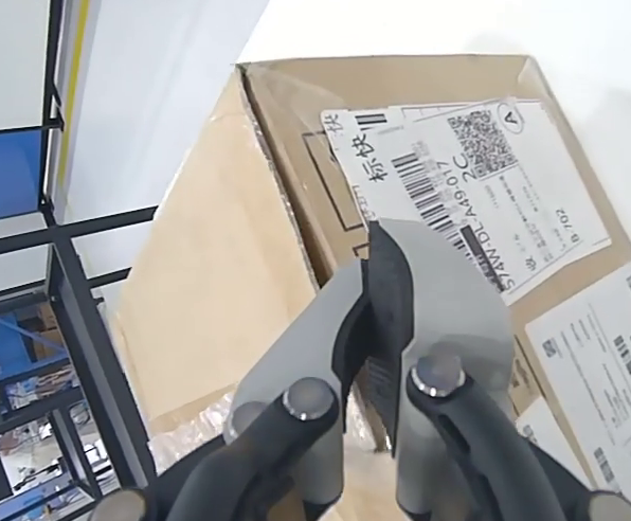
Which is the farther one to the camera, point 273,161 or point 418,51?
point 418,51

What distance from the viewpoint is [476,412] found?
7.2cm

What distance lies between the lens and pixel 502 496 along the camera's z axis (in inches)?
2.56

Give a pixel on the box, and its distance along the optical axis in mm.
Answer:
[574, 266], 199 mm

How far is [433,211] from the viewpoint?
0.169 metres

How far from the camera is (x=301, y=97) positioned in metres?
0.149

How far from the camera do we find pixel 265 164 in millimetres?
143

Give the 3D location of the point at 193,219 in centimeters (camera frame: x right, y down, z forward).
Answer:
(-4.9, -1.5, 21.0)

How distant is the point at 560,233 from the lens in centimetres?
20.0

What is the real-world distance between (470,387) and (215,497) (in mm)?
38

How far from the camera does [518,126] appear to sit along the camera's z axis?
0.210 m

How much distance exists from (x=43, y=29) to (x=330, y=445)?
3.210 m

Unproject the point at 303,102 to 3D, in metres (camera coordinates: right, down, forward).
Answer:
(-0.004, -0.045, 0.149)

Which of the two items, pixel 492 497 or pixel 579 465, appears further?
pixel 579 465

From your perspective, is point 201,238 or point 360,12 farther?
point 360,12

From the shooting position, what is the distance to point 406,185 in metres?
0.160
